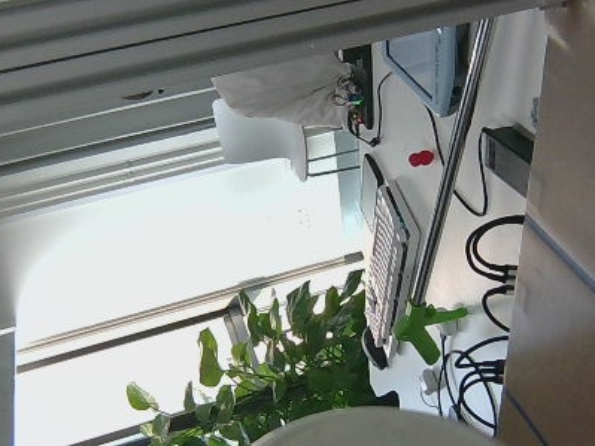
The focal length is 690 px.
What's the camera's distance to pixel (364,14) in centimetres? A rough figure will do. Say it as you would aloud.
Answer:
Forty-six centimetres
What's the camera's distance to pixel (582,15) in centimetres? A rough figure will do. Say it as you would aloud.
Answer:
Fifty centimetres
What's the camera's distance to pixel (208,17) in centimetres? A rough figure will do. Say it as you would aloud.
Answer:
Forty-three centimetres
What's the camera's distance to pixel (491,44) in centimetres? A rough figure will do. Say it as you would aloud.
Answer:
Seventy-two centimetres
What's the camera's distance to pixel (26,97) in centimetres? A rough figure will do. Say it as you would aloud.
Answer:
Forty-three centimetres
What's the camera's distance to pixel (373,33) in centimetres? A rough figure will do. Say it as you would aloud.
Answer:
Forty-seven centimetres
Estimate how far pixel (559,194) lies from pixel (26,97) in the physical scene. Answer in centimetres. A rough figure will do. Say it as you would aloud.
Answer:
Forty-two centimetres
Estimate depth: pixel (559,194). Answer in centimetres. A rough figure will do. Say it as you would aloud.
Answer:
Fifty-eight centimetres
